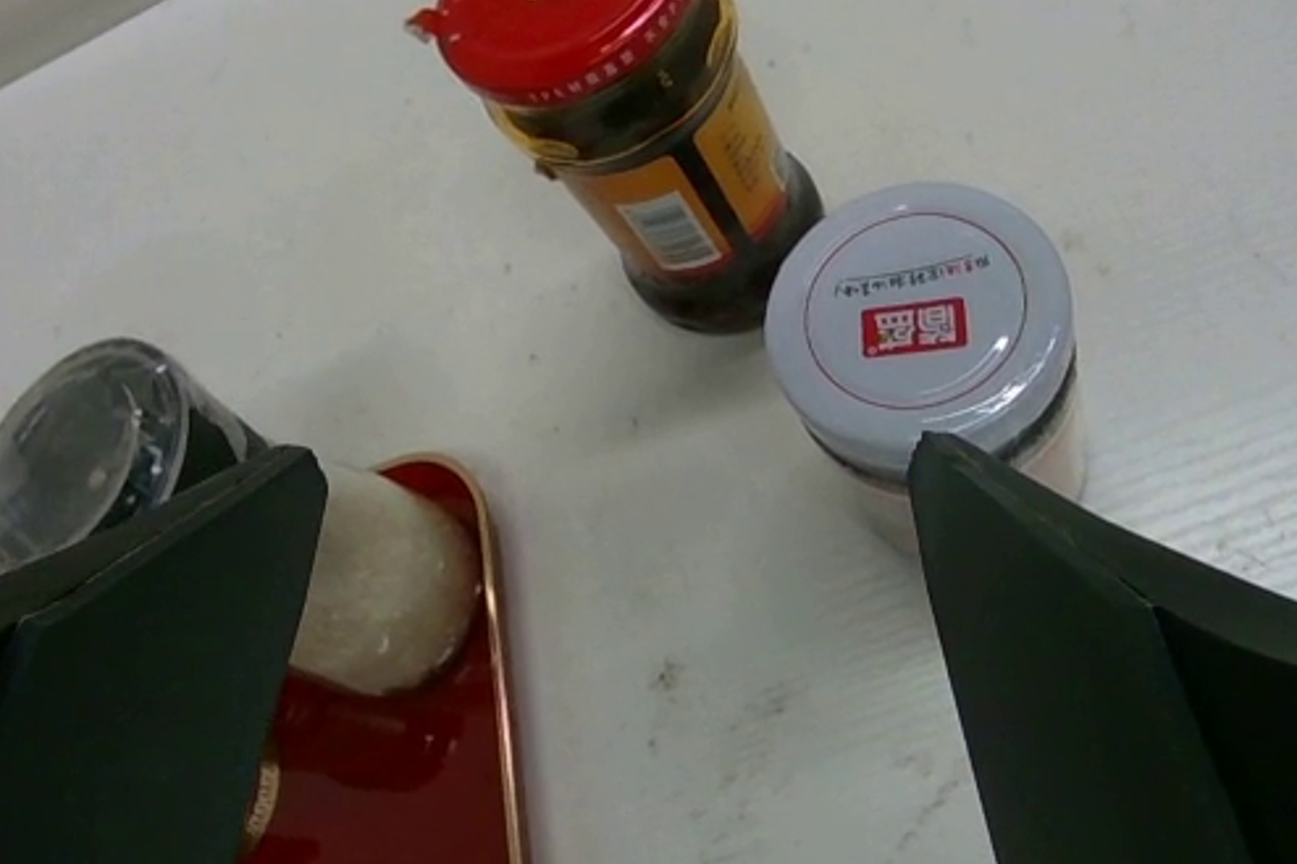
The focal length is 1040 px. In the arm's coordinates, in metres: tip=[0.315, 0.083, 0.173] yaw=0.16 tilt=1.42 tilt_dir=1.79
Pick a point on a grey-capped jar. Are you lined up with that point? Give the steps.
Grey-capped jar: at (920, 334)
Where the gripper would land if lowered straight down: (865, 678)
Gap right in the image ≈ 0.039 m
Gap up in the image ≈ 0.044 m
Image right, in the arm's axes = (cos(yaw), sin(yaw)) = (cos(0.16), sin(0.16)) = (0.987, 0.159)
Image up, in the arm's axes = (-sin(yaw), cos(yaw)) = (-0.159, 0.987)
Move = gap right * image right + gap up * image up = 0.039 * (0.987, 0.159) + 0.044 * (-0.159, 0.987) = (0.031, 0.050) m
New position = tip + move = (0.315, 0.083) + (0.031, 0.050) = (0.346, 0.133) m
Length of the move = sqrt(0.031^2 + 0.050^2) = 0.059 m
Lined up (within 0.02 m)? 0.059 >= 0.02, so no
